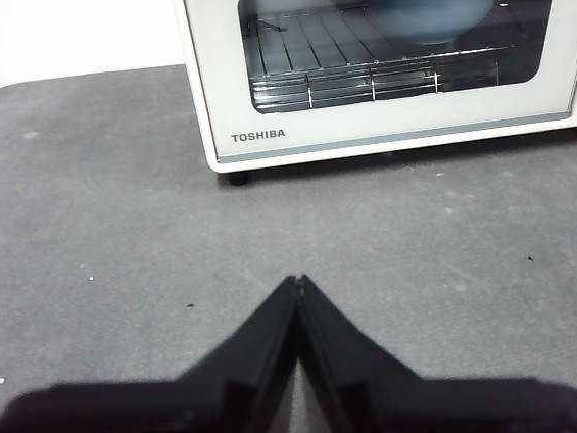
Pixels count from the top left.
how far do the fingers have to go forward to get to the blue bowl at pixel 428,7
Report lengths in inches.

about 9.7in

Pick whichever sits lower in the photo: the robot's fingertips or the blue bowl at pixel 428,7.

the robot's fingertips

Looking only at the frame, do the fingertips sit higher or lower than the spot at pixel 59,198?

lower

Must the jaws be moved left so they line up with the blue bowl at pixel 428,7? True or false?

false

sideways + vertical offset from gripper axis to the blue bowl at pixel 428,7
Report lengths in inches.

3.6in right, 3.2in up

